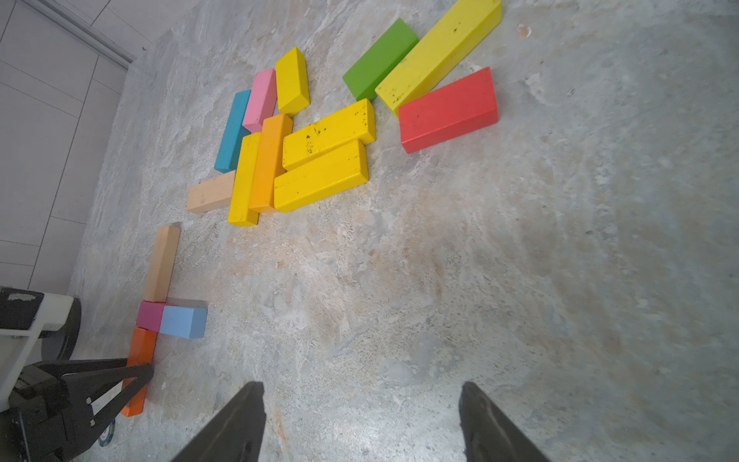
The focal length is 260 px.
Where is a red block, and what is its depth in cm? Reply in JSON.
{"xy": [455, 109], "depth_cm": 16.8}
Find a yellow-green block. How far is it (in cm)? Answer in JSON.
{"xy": [470, 18], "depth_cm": 17.7}
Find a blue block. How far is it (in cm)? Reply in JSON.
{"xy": [227, 161], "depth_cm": 29.3}
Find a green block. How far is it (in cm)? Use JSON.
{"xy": [386, 53], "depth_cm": 20.8}
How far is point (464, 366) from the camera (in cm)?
14.9
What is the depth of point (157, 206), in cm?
39.2
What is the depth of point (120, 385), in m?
0.312
